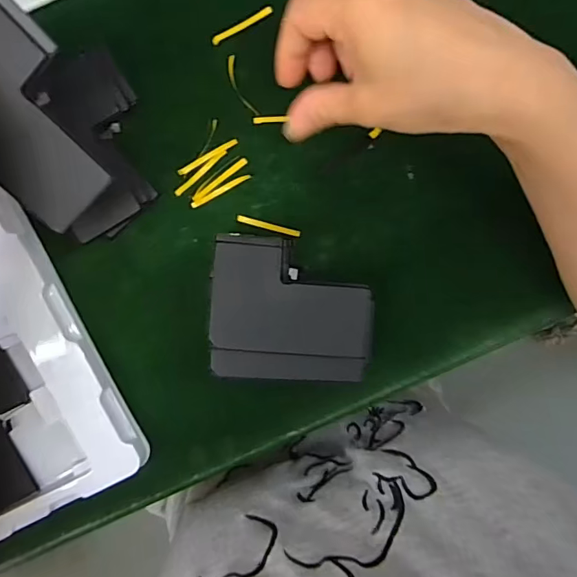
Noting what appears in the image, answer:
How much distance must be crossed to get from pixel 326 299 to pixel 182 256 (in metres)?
0.09

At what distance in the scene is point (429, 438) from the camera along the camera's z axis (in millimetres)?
282

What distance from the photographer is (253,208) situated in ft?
0.94

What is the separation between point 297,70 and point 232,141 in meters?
0.06

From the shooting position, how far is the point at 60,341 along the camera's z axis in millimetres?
270

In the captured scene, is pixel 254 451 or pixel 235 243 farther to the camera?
pixel 254 451

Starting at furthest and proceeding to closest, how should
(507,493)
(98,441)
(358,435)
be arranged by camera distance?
(358,435) > (98,441) > (507,493)

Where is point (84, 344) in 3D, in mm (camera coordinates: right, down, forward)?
(-123, 34, 279)

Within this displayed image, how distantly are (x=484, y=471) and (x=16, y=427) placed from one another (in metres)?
0.27

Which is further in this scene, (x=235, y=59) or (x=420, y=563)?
(x=235, y=59)

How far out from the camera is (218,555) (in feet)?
0.80

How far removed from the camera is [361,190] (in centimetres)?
29.0

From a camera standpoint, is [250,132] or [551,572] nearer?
[551,572]

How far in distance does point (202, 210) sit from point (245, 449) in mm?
154

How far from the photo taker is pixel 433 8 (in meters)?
0.20

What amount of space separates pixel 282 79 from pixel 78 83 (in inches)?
4.45

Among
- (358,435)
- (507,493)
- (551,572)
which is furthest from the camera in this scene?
(358,435)

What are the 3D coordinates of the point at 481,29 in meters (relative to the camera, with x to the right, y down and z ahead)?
(0.081, -0.109, 0.197)

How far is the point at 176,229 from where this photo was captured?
0.931ft

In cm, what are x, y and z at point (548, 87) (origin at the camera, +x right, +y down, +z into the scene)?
(11.0, -8.6, 20.0)

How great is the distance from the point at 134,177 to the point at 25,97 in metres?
0.08

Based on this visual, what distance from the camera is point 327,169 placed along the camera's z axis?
11.35 inches

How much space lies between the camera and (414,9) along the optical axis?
0.20m
